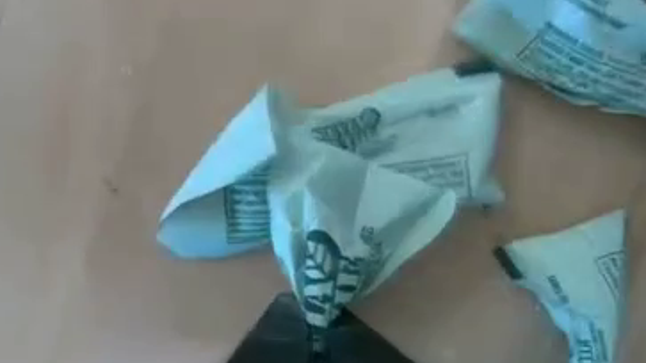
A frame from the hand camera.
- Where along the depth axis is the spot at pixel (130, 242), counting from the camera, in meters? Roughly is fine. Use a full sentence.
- The spot at pixel (130, 242) appears at a camera distance of 0.09 meters.
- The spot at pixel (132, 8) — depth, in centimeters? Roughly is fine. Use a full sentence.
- Looking through the camera, the spot at pixel (132, 8) is about 9 centimeters away.
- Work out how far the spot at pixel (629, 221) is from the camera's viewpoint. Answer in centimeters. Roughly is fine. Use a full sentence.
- The z-distance from the camera to the spot at pixel (629, 221) is 11 centimeters.
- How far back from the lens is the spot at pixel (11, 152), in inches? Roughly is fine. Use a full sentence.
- The spot at pixel (11, 152) appears at a camera distance of 3 inches.
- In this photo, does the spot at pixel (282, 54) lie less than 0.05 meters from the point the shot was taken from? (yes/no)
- No.
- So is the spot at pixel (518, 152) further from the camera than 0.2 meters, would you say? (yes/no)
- No.
